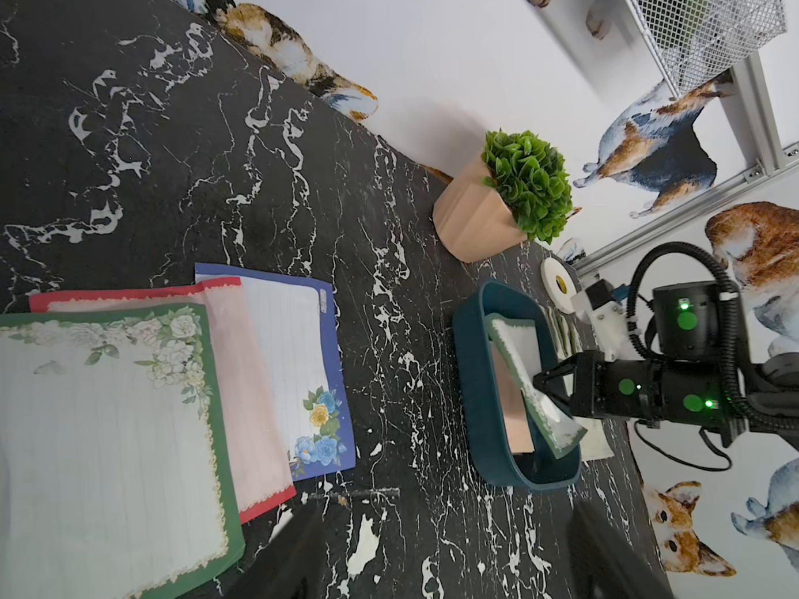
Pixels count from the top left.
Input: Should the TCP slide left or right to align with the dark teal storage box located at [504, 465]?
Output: Right
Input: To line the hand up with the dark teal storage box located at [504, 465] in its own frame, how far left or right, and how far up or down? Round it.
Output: Right: 0.06 m and down: 0.23 m
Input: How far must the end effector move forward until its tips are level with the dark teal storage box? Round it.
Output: 0.23 m
